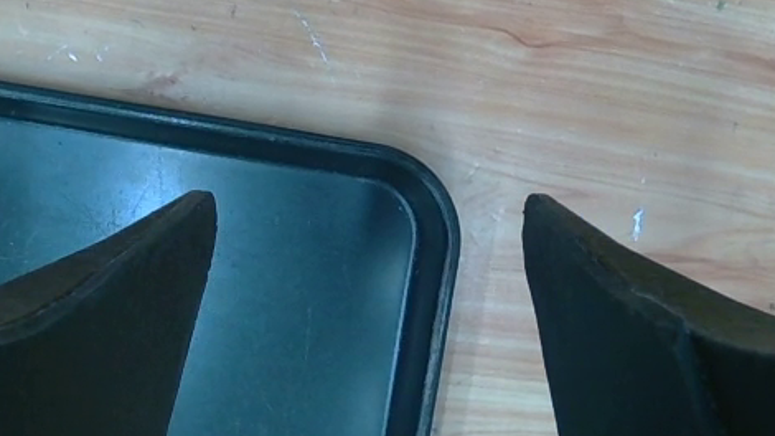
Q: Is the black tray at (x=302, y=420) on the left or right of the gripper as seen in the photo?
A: Left
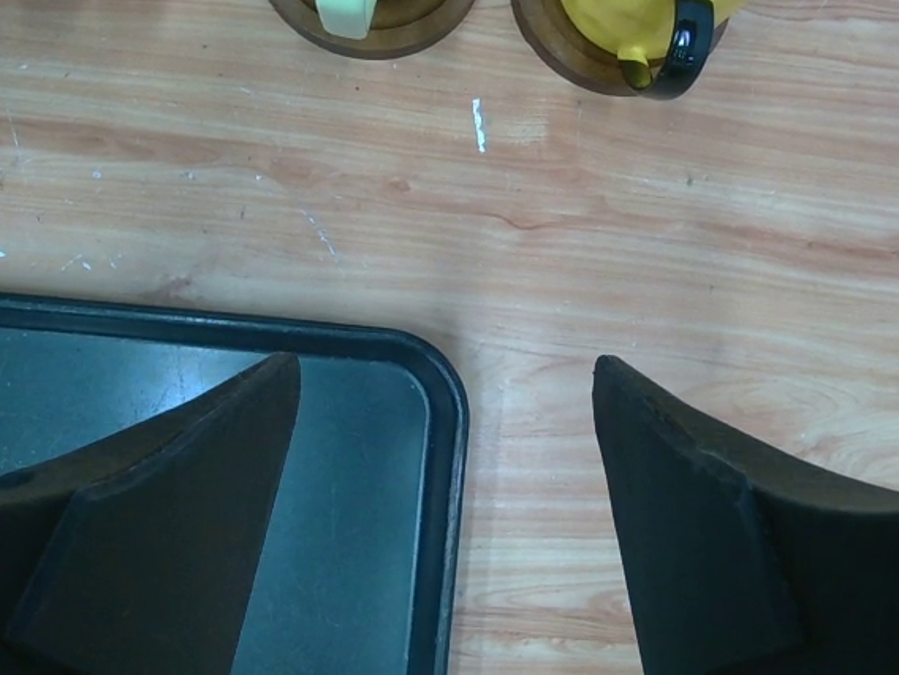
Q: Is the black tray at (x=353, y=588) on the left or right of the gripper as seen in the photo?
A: Left
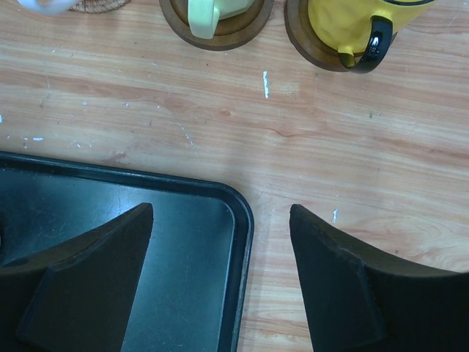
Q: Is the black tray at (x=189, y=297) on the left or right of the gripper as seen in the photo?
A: Left
